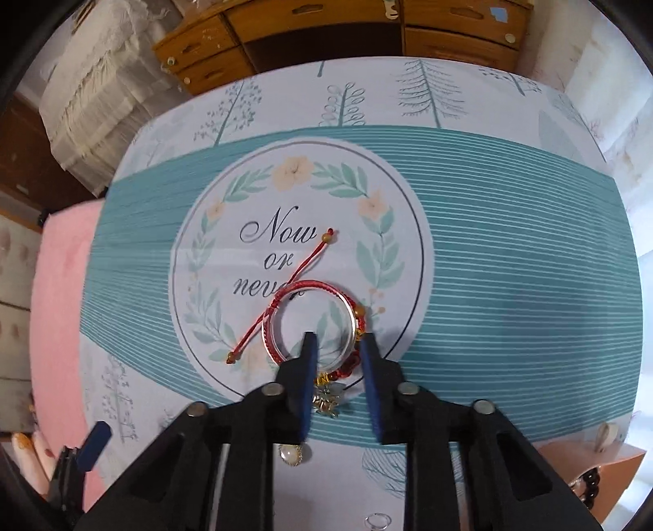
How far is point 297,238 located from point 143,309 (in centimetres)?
16.4

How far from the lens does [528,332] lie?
0.121m

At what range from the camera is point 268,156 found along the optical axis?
184 mm

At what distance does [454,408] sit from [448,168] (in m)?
0.154

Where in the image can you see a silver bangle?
(278, 347)

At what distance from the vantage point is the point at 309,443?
13.2 cm

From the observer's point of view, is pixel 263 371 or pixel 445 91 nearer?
pixel 263 371

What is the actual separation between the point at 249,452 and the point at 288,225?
141 mm

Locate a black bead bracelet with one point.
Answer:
(588, 486)

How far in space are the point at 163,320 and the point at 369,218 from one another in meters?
0.184

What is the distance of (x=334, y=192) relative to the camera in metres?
0.164

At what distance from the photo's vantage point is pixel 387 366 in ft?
0.301

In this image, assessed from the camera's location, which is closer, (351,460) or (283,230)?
(351,460)

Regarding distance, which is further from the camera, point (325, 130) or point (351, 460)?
point (325, 130)

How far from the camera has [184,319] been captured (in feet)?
0.549

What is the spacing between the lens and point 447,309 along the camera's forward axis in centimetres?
13.5

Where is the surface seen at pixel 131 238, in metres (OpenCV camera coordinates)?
(-0.229, -0.047, 0.205)

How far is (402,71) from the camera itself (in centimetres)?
18.5

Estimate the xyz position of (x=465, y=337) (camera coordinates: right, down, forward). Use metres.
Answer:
(0.075, 0.033, 0.130)

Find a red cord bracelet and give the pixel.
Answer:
(314, 288)
